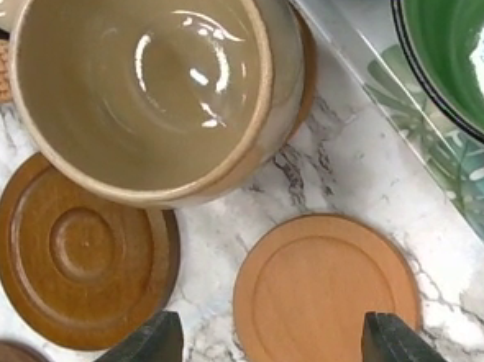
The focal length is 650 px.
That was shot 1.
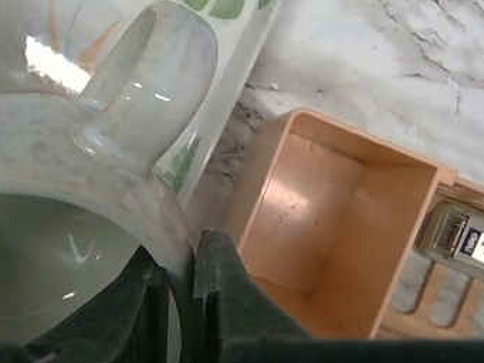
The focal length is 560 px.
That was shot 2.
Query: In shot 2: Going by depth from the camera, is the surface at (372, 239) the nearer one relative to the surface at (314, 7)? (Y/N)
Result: Y
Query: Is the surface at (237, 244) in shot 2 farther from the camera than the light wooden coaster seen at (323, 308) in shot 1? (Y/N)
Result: N
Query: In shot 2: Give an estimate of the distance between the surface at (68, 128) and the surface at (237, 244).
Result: roughly 4.2 inches
